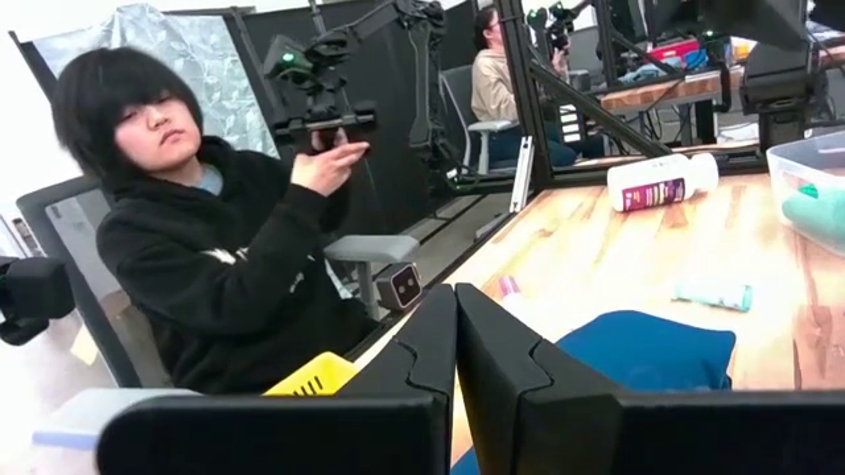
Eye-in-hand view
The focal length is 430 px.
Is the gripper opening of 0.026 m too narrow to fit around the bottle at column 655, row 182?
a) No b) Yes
b

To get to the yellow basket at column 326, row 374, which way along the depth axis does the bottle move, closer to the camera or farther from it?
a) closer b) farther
a

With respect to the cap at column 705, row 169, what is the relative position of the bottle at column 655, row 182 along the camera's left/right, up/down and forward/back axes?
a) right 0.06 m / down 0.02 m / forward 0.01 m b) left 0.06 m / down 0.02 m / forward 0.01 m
b

